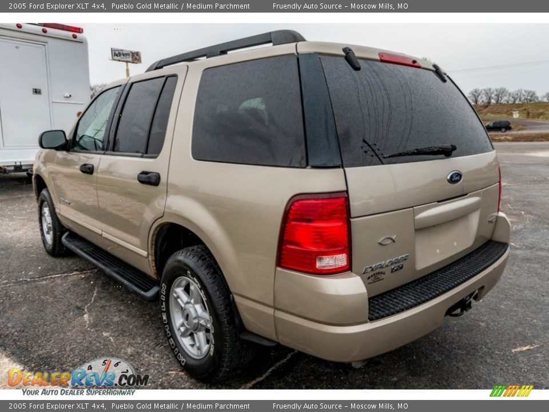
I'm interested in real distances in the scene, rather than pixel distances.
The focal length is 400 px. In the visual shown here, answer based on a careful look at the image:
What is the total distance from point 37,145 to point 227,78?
8.01 meters

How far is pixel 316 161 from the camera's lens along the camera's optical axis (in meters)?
1.86

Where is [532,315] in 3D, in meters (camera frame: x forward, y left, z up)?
(3.33, -2.13, -0.90)

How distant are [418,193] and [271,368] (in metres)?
1.46

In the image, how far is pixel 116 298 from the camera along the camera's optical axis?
3.70 meters

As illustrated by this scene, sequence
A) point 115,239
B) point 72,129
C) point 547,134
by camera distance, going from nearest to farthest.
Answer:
point 115,239 < point 72,129 < point 547,134

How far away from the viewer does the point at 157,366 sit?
2.67 meters

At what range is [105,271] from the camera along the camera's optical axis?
11.1 feet

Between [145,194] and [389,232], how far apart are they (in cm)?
167

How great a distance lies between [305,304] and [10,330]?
256 centimetres

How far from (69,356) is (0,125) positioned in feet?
23.6

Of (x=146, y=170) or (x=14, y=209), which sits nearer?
(x=146, y=170)

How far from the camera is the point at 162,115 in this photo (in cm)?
281

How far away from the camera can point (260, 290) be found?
2.04m

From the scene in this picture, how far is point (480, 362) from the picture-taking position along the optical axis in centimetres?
269

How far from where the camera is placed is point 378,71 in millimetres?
2275

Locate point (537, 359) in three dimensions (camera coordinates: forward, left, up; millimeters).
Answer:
(2711, -1767, -1030)

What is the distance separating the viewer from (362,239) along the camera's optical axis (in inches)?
75.3

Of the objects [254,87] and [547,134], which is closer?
[254,87]

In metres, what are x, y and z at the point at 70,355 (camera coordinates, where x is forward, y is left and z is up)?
(2.78, 1.41, -1.03)

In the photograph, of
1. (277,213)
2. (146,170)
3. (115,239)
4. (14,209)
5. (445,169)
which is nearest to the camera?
(277,213)

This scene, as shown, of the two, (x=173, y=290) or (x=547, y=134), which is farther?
(x=547, y=134)

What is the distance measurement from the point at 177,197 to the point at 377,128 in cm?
125
